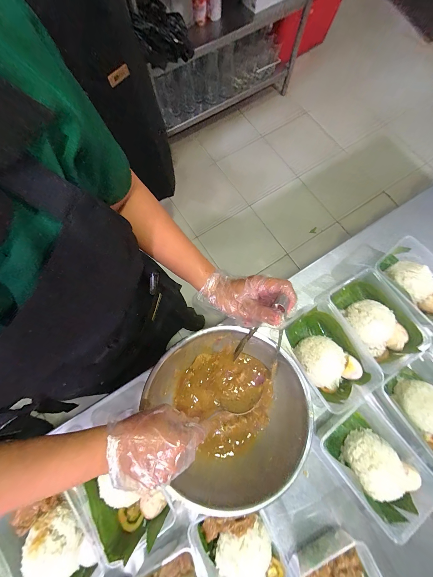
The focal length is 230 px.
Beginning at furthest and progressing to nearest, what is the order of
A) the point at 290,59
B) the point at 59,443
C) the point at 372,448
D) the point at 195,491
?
the point at 290,59 > the point at 372,448 > the point at 195,491 > the point at 59,443

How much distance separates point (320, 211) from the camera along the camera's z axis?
1554 millimetres

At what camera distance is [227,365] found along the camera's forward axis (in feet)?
1.398

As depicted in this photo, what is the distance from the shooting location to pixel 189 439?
0.927 ft

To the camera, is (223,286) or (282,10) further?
(282,10)

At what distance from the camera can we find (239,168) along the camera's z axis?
5.563 ft

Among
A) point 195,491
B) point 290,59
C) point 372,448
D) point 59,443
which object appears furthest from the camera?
point 290,59

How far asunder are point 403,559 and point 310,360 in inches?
13.57

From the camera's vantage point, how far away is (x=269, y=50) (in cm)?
152.6

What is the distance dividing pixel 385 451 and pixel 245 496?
0.240m

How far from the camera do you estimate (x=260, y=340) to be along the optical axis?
0.381 meters

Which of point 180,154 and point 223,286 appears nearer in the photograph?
point 223,286

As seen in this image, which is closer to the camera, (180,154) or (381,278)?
(381,278)

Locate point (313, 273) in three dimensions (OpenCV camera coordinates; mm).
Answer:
(210, -33, 499)

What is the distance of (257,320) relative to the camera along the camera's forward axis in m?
0.305

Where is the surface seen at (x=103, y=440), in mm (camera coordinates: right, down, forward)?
(-128, 172, 262)

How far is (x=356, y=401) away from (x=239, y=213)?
5.051ft

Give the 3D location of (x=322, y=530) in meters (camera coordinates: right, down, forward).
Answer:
(0.176, 0.402, 0.385)

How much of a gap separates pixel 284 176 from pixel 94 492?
6.118 feet

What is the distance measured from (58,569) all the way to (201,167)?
6.344 feet

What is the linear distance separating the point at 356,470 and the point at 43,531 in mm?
489

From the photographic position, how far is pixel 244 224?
174.8 centimetres

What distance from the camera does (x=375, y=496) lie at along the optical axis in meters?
0.364
